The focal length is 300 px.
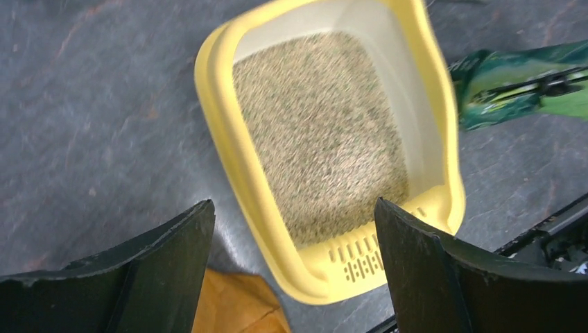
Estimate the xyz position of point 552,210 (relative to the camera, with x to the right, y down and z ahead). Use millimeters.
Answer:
(464, 79, 541)

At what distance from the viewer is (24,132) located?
372mm

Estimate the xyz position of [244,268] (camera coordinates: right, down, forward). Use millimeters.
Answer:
(-78, 147, 431)

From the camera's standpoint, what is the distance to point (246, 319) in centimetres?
36.3

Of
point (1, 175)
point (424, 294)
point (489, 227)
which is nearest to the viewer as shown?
point (424, 294)

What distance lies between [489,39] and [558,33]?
0.485 feet

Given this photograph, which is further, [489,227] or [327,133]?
[489,227]

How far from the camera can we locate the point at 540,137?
1.746 feet

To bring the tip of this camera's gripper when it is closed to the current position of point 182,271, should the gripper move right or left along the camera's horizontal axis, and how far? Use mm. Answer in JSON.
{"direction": "left", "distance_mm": 39}

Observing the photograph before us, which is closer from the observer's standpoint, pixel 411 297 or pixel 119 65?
pixel 411 297

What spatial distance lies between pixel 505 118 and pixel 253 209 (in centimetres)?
34.0

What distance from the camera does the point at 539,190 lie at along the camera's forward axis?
0.534 metres

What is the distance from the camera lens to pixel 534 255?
53.3cm

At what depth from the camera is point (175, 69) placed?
0.407 meters

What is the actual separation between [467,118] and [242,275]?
0.364 meters

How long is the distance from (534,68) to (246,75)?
0.341m

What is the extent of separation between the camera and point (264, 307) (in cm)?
38.9

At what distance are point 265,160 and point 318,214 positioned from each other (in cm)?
11.2

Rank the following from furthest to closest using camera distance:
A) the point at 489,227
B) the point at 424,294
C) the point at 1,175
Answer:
the point at 489,227 → the point at 1,175 → the point at 424,294

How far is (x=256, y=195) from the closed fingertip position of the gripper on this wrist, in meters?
0.154

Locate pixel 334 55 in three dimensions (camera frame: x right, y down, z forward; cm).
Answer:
(5.3, -16.5, 44.1)

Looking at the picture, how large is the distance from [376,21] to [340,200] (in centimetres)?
24.8

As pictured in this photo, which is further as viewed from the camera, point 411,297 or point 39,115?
point 39,115

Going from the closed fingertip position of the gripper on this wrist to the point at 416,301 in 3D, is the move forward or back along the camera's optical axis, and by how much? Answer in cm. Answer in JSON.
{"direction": "back", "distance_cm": 5.1}

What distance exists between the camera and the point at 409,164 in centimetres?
46.3

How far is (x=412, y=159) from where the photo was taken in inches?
18.03

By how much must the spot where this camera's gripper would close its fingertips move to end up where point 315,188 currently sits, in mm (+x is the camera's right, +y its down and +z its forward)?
(26, 12, 284)
